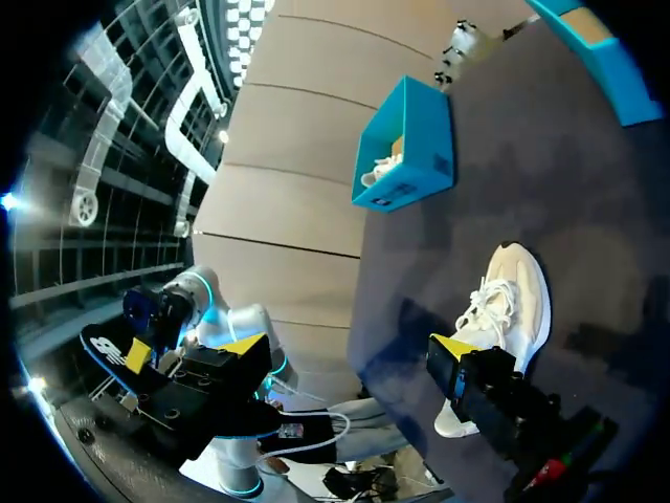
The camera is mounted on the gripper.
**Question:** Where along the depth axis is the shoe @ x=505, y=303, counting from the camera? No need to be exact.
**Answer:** 22 cm

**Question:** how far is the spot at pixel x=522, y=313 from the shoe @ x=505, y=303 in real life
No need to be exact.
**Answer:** 3 cm

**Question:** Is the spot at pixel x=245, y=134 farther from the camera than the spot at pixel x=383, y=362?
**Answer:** yep

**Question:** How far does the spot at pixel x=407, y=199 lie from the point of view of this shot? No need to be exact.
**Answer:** 60 cm

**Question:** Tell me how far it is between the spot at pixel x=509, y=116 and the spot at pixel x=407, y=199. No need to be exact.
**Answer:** 37 cm

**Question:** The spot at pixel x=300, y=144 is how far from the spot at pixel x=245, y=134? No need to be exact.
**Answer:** 53 cm

